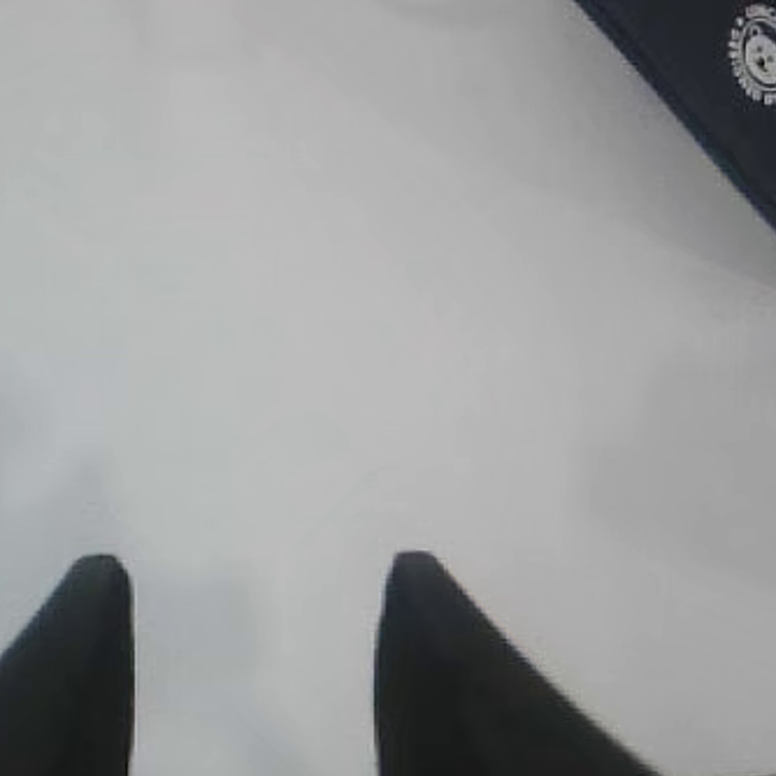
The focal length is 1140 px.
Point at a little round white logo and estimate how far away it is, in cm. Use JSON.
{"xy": [765, 52], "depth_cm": 39.7}
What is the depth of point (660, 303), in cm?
41.9
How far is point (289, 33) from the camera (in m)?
0.539
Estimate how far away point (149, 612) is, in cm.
37.2
